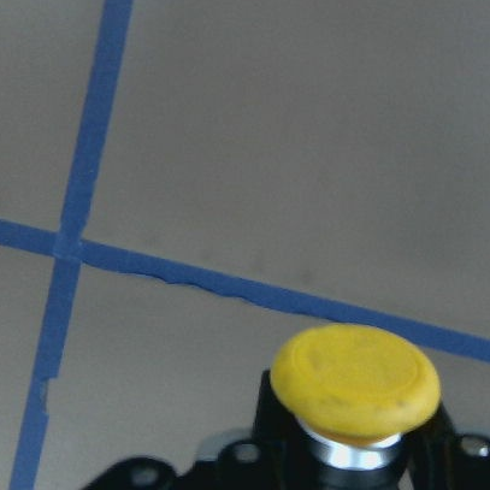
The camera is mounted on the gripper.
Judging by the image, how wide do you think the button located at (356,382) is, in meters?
Just about 0.038 meters.
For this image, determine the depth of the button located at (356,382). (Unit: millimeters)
Its depth is about 123 millimeters.
